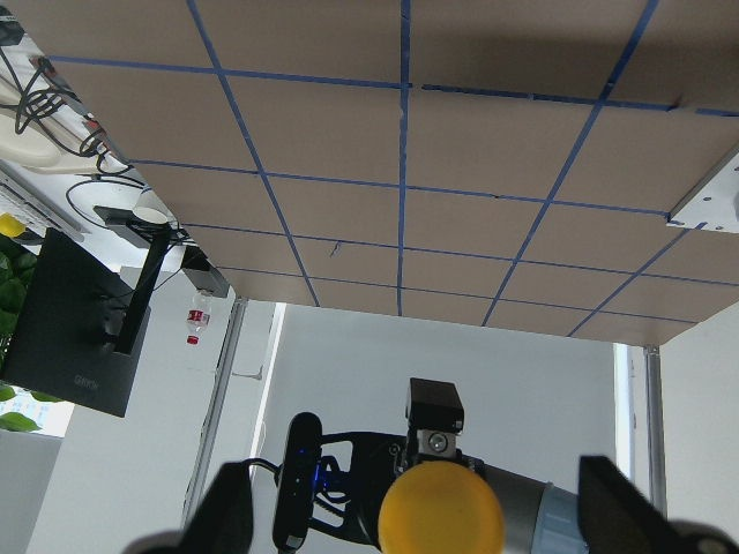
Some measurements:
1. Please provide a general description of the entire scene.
The photo appears to be upside down and shows an indoor space with a brown surface divided into a grid by blue lines, alongside pale walls or panels. A round orange object is in the foreground near dark gripper fingers, with a black and grey mechanical device behind it. A dark monitor, loose black cables, a bottle and some green leaves are visible on the left side.
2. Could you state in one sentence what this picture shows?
The picture shows an upside-down view of an indoor workspace with a round orange object near a gripper, a mechanical device, a monitor and a brown surface marked with a blue grid.
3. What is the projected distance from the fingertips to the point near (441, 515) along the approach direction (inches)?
3.5 inches
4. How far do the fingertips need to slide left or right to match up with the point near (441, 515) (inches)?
0.8 inches to the right
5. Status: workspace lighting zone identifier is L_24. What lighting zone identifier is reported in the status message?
L_24.
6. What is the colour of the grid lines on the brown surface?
Blue.
